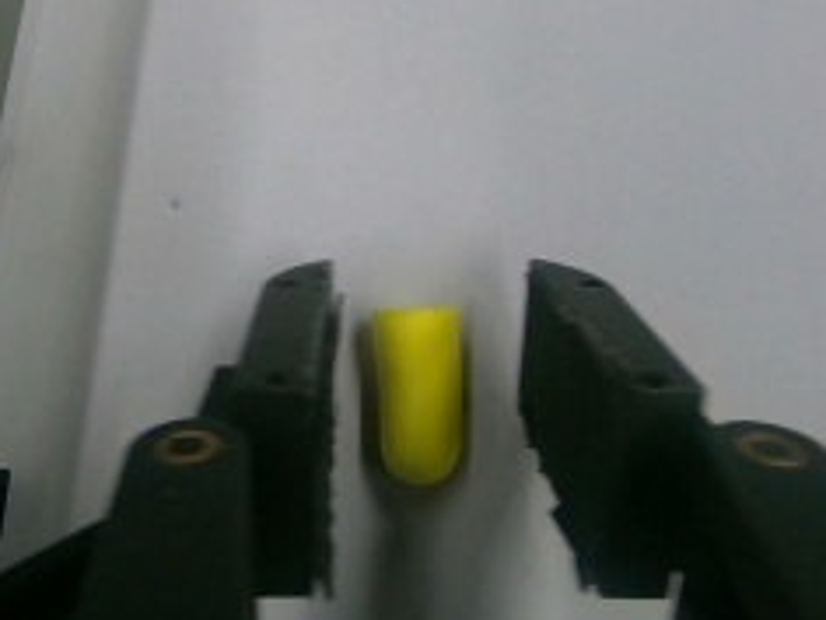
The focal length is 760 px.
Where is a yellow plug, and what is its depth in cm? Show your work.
Pixel: (418, 390)
Endpoints: (417, 308), (426, 486)
Size in pixels = sqrt((426 - 417)^2 + (486 - 308)^2) = 178 px
Real size ≈ 2.5 cm
Depth = focal length * real size / size in pixels = 760 * 2.5 / 178 = 10.7 cm
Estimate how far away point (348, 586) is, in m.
0.110
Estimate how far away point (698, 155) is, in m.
0.128
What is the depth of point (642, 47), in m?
0.131
